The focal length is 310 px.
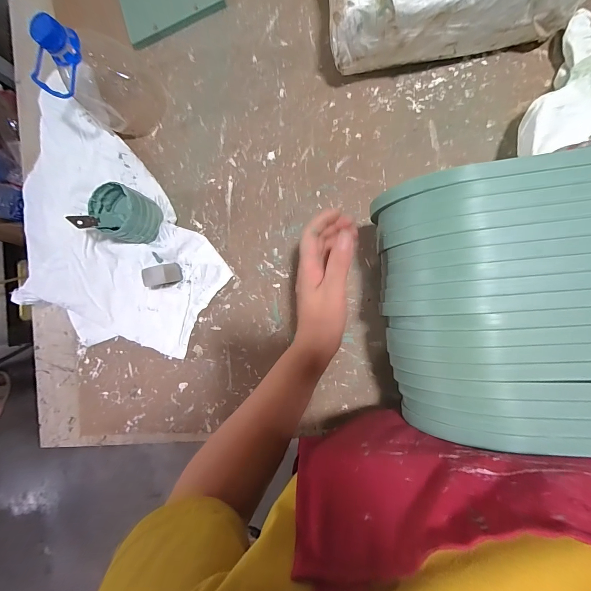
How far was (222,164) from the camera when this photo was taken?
0.421 metres

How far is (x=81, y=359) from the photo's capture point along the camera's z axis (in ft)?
1.508

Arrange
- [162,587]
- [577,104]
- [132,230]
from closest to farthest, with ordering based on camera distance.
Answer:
[162,587] → [577,104] → [132,230]

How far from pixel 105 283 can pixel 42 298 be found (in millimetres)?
79

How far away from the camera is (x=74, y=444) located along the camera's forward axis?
1.555 ft

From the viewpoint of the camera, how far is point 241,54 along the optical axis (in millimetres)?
417

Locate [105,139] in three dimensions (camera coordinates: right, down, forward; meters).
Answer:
(-0.268, -0.220, 0.432)

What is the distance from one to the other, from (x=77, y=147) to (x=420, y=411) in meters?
0.574

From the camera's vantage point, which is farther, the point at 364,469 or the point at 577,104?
the point at 577,104

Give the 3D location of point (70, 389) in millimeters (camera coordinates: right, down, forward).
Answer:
(-349, 145, 475)

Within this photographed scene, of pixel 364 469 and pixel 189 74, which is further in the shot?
pixel 189 74

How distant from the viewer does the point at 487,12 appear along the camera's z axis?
0.980 ft

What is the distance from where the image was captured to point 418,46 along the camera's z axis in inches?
13.14

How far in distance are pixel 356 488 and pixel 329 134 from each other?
38.7 cm

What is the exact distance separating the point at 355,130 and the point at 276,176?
0.375 ft

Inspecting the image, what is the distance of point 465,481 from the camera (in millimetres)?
172

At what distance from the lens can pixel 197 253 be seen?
1.373 feet

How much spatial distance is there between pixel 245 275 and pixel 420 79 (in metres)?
0.327

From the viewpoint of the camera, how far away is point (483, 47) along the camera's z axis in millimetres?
347

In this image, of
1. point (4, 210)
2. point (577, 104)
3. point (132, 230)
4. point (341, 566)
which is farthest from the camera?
point (4, 210)

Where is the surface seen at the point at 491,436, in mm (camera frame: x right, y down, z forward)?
(141, 102, 221)

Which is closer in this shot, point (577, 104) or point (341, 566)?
point (341, 566)

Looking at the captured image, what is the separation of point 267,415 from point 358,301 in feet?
0.570
